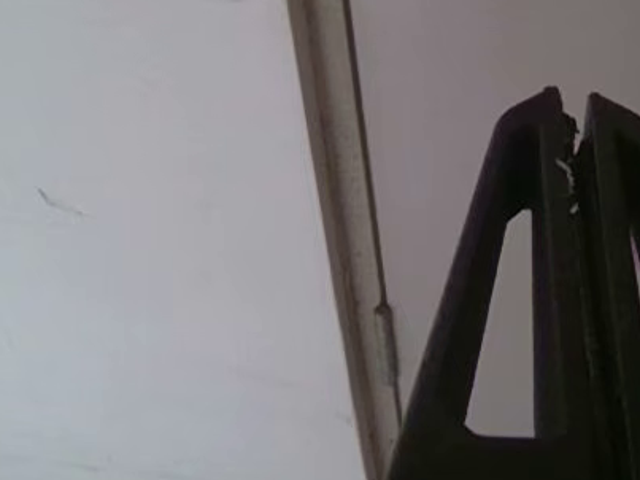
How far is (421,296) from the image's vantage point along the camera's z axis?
0.89 metres

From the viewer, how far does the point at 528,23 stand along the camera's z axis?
2.264 feet

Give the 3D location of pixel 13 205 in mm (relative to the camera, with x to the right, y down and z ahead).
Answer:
(-250, -30, 907)

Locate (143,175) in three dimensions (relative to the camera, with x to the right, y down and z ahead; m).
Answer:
(-0.136, -0.052, 0.846)

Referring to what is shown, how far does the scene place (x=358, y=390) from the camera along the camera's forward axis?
3.220ft

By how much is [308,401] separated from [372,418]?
73mm

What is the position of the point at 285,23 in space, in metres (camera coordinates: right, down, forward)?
(-0.022, -0.148, 0.708)

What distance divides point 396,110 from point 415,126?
1.9 centimetres

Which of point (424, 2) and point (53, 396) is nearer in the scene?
point (424, 2)

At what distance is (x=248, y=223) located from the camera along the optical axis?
85.6 centimetres

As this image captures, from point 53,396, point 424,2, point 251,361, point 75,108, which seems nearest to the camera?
point 424,2

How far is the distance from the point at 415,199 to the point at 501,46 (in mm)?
166

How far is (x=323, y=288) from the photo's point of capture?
0.89 meters

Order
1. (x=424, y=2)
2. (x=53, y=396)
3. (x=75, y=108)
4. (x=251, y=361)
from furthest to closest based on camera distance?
(x=53, y=396) → (x=251, y=361) → (x=75, y=108) → (x=424, y=2)

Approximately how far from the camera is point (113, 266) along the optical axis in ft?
3.05

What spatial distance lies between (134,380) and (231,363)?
4.44 inches

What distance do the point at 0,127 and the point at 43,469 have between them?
1.617 ft

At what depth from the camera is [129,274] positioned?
3.069 feet

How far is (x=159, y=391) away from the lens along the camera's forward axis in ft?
3.44

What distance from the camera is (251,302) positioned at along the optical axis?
92.2 centimetres

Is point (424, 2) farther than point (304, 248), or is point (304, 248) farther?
point (304, 248)

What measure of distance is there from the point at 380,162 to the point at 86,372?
0.41 m
